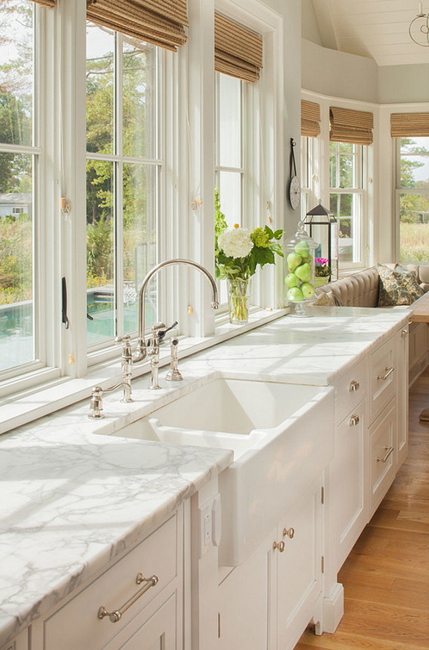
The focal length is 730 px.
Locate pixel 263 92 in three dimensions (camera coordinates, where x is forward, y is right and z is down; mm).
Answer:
(3822, 258, -1209)

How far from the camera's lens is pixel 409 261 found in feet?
24.5

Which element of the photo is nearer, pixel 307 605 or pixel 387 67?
pixel 307 605

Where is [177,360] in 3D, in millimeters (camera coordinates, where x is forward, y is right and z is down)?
(2425, -122, 116)

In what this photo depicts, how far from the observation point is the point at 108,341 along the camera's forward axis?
8.45ft

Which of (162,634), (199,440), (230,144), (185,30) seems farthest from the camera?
(230,144)

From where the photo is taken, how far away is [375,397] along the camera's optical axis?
312cm

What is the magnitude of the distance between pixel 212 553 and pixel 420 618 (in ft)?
4.36

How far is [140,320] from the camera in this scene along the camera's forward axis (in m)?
2.15

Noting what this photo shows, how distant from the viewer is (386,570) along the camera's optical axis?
9.58 ft

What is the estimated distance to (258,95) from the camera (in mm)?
3791

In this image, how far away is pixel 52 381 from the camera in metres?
2.19

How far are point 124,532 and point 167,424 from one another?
1.00 m

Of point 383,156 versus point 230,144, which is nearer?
point 230,144

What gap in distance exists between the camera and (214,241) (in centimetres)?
315

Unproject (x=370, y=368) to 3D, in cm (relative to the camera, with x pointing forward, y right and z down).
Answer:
(304, 65, 18)

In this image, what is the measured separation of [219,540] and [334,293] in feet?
13.4

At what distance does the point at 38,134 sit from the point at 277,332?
1608 millimetres

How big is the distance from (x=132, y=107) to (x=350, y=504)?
1.70 meters

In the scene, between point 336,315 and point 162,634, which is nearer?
point 162,634

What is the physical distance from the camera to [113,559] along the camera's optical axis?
3.99 ft

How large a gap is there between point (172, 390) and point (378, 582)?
4.09 feet

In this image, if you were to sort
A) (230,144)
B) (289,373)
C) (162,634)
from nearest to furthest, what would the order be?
(162,634) → (289,373) → (230,144)
